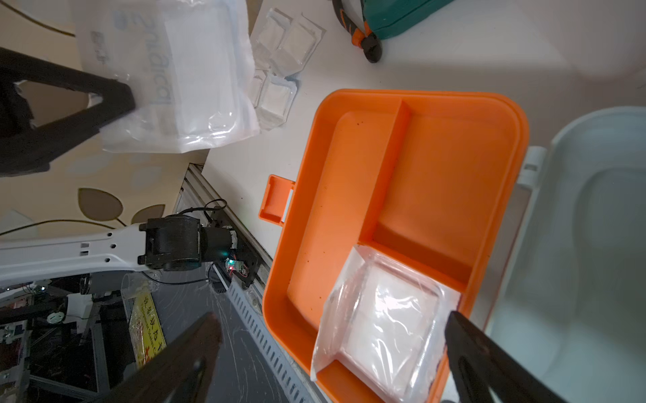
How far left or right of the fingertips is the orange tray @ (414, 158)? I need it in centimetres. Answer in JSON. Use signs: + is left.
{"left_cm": -6.6}
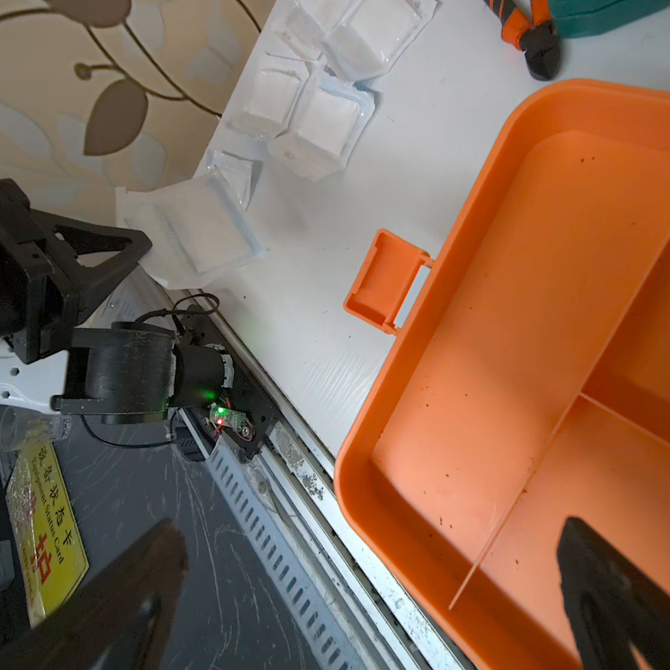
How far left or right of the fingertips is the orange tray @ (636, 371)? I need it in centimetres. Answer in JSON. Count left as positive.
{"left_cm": -9.9}
